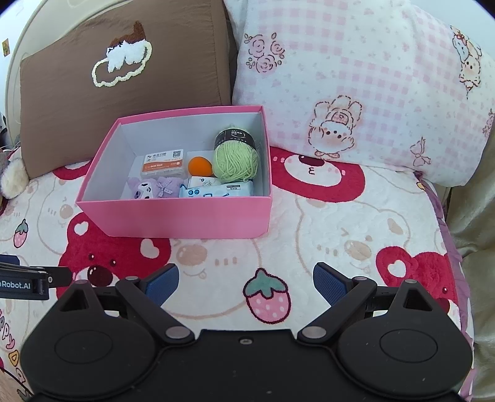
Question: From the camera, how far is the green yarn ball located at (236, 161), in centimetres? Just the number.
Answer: 35.1

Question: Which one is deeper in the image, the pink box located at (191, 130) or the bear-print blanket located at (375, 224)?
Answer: pink box

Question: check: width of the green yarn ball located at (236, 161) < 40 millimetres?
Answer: No

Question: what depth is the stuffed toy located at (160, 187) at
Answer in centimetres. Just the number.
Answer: 37.5

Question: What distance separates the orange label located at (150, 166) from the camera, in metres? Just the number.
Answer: 0.404

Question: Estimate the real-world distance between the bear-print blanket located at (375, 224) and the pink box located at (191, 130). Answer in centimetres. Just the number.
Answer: 38.5

